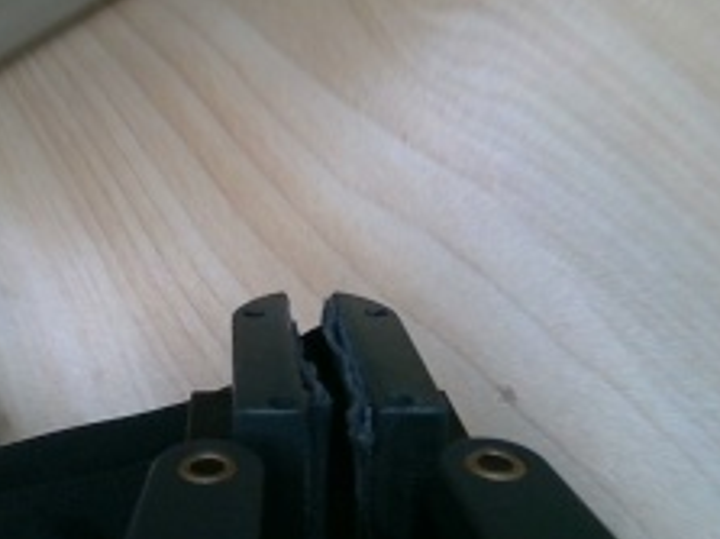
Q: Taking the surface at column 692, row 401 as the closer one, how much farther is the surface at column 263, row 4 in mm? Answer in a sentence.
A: With the surface at column 692, row 401 set to zero depth, the surface at column 263, row 4 sits at 38 mm.
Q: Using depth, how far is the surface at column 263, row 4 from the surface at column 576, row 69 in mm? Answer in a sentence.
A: distance from the surface at column 263, row 4 to the surface at column 576, row 69 is roughly 78 mm
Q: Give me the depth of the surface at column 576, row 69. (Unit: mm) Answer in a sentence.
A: Relative to the camera, the surface at column 576, row 69 sits at a depth of 171 mm.
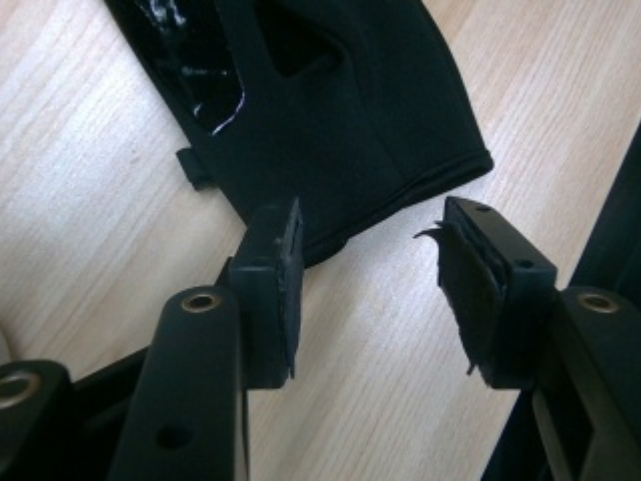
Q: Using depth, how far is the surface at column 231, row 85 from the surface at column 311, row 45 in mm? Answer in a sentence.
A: distance from the surface at column 231, row 85 to the surface at column 311, row 45 is roughly 29 mm
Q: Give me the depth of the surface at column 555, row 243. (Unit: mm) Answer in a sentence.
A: Relative to the camera, the surface at column 555, row 243 sits at a depth of 158 mm.
